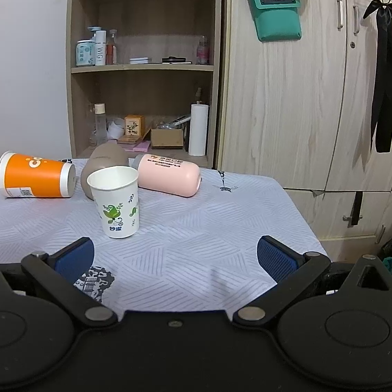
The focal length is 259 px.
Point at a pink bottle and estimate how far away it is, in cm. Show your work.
Location: (169, 174)
Opposite edges: (162, 192), (169, 157)
Size in pixels = sqrt((169 - 162)^2 + (192 - 157)^2) = 36 px
Actual size ≈ 6.2 cm
Distance from the camera = focal length * actual size / size in pixels = 259 * 6.2 / 36 = 44.6 cm
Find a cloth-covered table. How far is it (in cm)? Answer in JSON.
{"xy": [212, 219], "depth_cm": 38.9}
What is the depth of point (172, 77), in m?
1.017
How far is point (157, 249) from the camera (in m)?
0.319
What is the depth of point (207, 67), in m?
0.740
